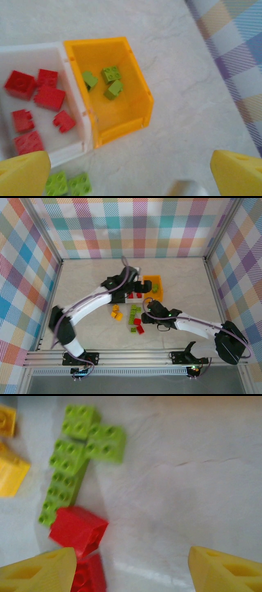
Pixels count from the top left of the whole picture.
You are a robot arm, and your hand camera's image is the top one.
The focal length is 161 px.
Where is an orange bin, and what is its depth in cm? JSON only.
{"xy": [139, 83], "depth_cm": 30.2}
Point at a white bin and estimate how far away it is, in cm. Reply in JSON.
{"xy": [78, 108], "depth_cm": 23.7}
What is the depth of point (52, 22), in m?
0.344
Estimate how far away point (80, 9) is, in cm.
38.6
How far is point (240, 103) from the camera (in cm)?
58.2
